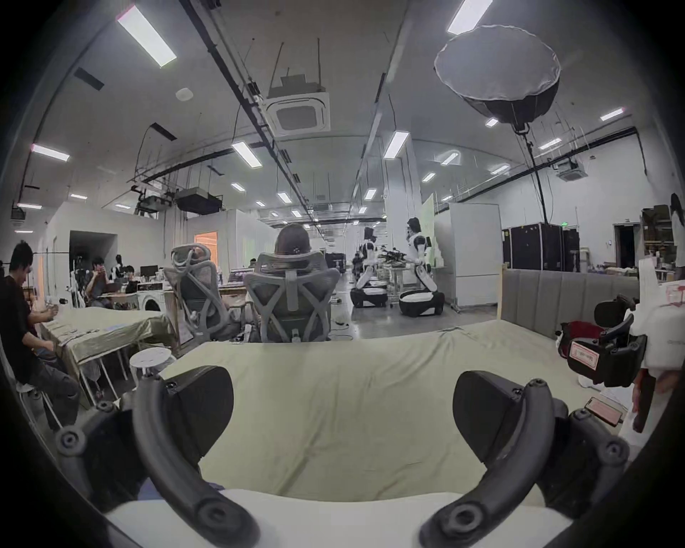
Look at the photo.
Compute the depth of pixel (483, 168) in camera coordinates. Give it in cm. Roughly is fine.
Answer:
639 cm
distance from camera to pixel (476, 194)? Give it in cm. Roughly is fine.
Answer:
719 cm
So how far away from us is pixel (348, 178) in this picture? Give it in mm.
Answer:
8261 mm
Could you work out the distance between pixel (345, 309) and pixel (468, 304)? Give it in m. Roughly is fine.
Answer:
2.23 m
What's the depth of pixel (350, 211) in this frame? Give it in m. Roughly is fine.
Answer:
8.28 m
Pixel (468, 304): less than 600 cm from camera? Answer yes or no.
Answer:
yes
